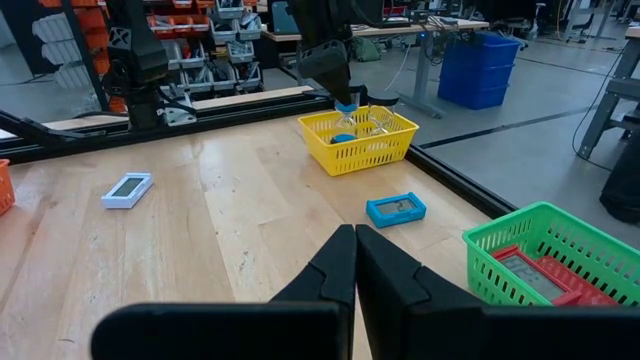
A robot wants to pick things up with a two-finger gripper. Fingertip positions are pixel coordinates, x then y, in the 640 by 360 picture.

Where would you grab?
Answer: [[361, 220], [431, 214]]

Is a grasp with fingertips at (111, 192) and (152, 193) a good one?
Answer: Yes

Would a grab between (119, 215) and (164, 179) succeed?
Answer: No

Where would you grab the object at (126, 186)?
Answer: [[105, 189], [162, 193]]

